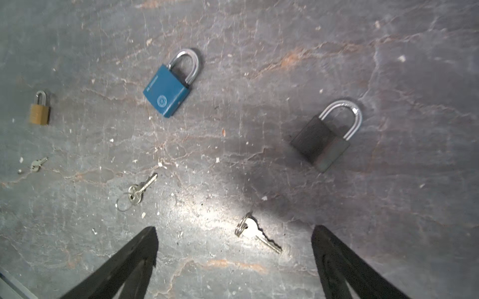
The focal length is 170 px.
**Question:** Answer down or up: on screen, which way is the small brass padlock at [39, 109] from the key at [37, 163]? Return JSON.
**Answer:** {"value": "up"}

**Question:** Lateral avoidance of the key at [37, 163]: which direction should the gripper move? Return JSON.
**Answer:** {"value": "right"}

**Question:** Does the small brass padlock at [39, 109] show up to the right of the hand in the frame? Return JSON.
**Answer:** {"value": false}

